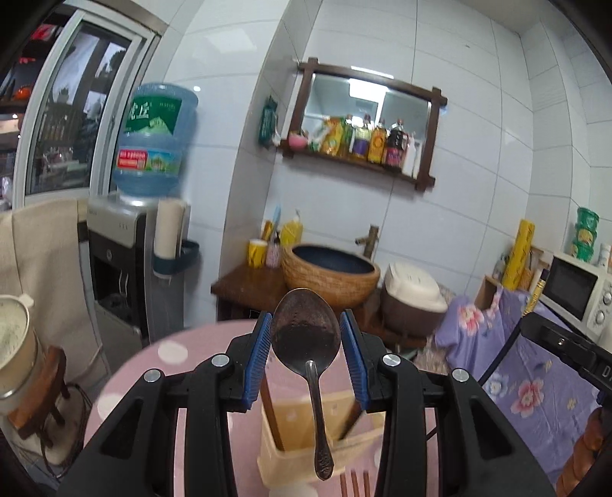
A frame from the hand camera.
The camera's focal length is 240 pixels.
> I want to know how far the spot at pixel 485,332 is from the camera.
A: 650 mm B: 1402 mm C: 954 mm
A
> Depth to the spot at pixel 108,272, please.
A: 285 mm B: 130 mm C: 1369 mm D: 625 mm
D
> The spot at pixel 430,151 vs the spot at pixel 255,128: is the first one nearer the camera?
A: No B: Yes
A
> Report the depth value at the spot at pixel 115,249.
A: 926 mm B: 562 mm
B
> Range to the spot at pixel 206,234?
A: 809 mm B: 1545 mm
A
> Let me check the distance from the spot at pixel 430,151 to the spot at pixel 277,169.
A: 762 mm B: 1358 mm C: 240 mm D: 427 mm
A
